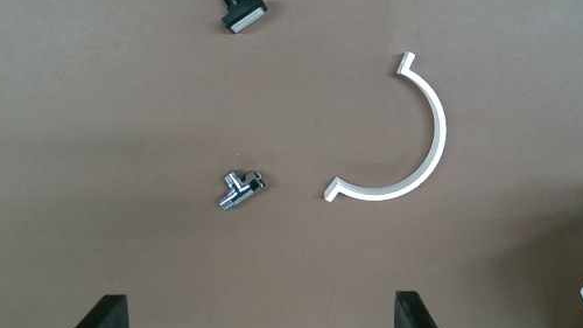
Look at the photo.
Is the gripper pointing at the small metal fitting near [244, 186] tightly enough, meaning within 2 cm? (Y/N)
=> N
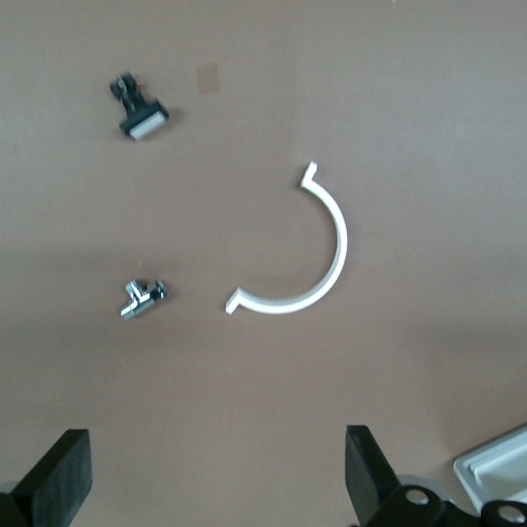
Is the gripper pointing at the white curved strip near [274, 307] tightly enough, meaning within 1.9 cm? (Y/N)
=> N
